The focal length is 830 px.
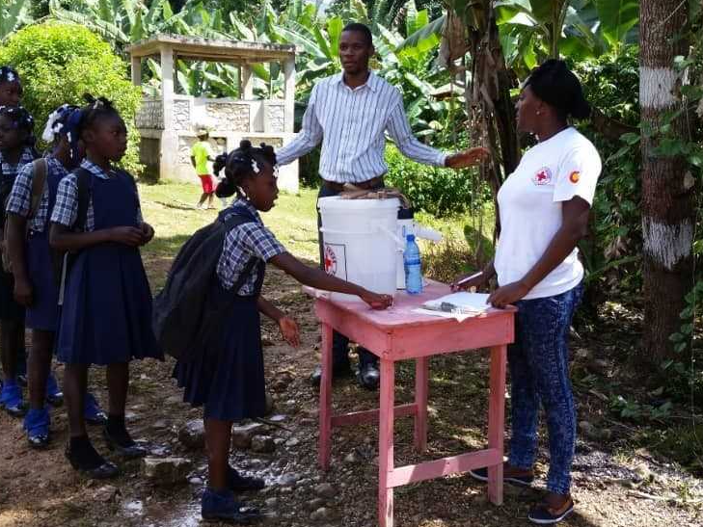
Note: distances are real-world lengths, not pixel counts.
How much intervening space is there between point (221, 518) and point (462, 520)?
3.21 feet

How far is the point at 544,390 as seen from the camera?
3.30 metres

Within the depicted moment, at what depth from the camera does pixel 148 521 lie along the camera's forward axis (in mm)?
3459

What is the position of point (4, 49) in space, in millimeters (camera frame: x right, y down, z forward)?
(-6118, -3779, 14876)

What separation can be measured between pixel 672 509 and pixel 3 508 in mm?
2856

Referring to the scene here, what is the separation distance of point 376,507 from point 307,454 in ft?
2.18

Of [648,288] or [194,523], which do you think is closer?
[194,523]

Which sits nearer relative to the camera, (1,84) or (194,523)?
(194,523)

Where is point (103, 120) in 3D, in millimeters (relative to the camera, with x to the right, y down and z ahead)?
(-1061, -612, 3603)

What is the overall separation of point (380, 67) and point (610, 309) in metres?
11.5

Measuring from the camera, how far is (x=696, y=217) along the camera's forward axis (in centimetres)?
460

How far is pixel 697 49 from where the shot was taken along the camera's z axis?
3.98 meters

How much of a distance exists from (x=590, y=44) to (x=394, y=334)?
17.0 feet

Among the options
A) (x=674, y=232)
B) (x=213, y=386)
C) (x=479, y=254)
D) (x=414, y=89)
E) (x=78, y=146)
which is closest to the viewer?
(x=213, y=386)

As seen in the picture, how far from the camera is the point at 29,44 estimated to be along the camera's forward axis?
1407cm

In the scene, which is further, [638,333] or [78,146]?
[638,333]

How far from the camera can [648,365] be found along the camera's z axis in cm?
488

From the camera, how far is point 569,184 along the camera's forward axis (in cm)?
297

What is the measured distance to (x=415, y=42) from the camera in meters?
8.89

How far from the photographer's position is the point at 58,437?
4.28 meters

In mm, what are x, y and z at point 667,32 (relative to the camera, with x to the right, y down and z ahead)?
(1713, -1253, 4423)

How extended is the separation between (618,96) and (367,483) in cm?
392

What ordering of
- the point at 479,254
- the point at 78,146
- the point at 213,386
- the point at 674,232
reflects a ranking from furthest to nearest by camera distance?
the point at 479,254, the point at 674,232, the point at 78,146, the point at 213,386
